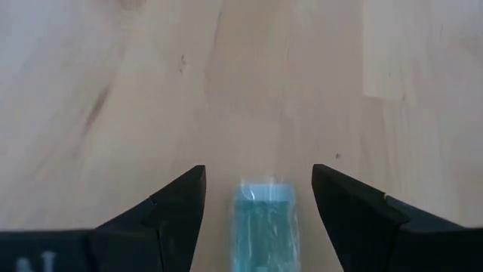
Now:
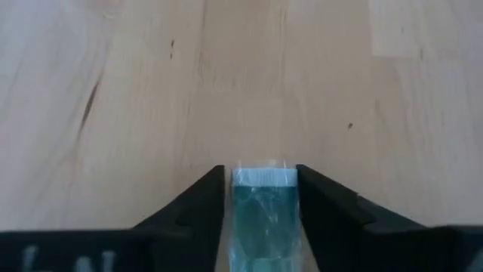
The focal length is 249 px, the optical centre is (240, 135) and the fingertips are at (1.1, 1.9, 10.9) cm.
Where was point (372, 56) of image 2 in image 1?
[362, 95]
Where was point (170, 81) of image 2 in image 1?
[177, 94]
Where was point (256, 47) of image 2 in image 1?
[261, 74]
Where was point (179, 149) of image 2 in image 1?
[178, 158]
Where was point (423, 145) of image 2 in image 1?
[399, 181]
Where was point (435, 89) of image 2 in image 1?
[413, 132]
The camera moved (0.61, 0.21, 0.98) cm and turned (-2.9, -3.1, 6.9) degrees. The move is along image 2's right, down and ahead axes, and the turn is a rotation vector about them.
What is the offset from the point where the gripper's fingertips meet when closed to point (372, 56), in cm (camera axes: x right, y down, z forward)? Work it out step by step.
In image 1: (362, 95)
Lens distortion: small
With the camera's turn undone = (362, 95) rotated by (2.9, 3.1, -6.9) degrees = (374, 65)
Parallax in y = 65 - 56 = 9 px, too small to triangulate
Depth by eye ~ 13.3 cm
Right of the camera = (x - centre x) * depth / focal length = (372 - 240) * 13.3 / 249 = 7.1 cm
Down from the camera = (y - centre y) * depth / focal length = (56 - 135) * 13.3 / 249 = -4.2 cm
From the fingertips = (right, down, depth) - fingertips = (7.1, -4.2, 13.3) - (1.1, 1.9, 10.9) = (6.0, -6.1, 2.4) cm
Between the fingers? no
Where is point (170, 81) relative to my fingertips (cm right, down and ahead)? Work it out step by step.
In image 1: (177, 94)
Lens distortion: small
With the camera's turn undone = (177, 94) rotated by (2.9, 3.1, -6.9) degrees = (185, 89)
Parallax in x = 185 - 170 = 15 px
Pixels from centre = 185 - 240 = -55 px
Depth = (focal length * move right - pixels from centre * move ahead) / parallax = (249 * 0.61 - (-55) * 0.98) / 15 = (151.89 - (-53.9)) / 15 = 205.79 / 15 = 13.7 cm
Right of the camera = (x - centre x) * depth / focal length = (170 - 240) * 13.7 / 249 = -3.9 cm
Down from the camera = (y - centre y) * depth / focal length = (81 - 135) * 13.7 / 249 = -3.0 cm
From the fingertips = (right, down, depth) - fingertips = (-3.9, -3.0, 13.7) - (1.1, 1.9, 10.9) = (-5.0, -4.9, 2.8) cm
Between the fingers? no
